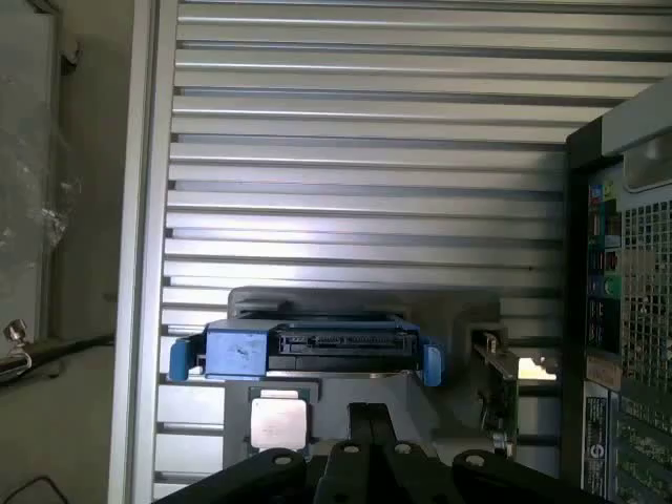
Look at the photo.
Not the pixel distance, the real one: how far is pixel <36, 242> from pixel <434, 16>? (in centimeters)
112.1 centimeters
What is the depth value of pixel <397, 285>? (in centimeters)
33.3 centimeters
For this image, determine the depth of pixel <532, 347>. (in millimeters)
329 millimeters
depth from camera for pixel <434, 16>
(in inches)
13.4 inches
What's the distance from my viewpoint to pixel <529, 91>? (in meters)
0.336 meters
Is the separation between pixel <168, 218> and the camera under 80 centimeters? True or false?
true
